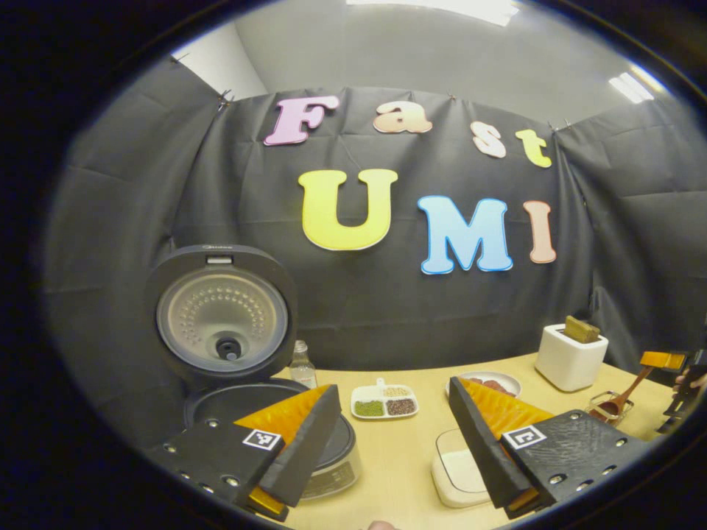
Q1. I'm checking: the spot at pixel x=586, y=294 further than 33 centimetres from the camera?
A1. Yes

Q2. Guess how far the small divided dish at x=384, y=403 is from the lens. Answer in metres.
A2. 0.515 metres

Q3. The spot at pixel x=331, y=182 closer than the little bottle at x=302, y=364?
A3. No

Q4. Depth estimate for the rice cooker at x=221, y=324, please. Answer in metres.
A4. 0.323 metres

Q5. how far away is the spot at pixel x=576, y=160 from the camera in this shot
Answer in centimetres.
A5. 64.6 centimetres

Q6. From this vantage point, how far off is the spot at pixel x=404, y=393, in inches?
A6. 22.1 inches

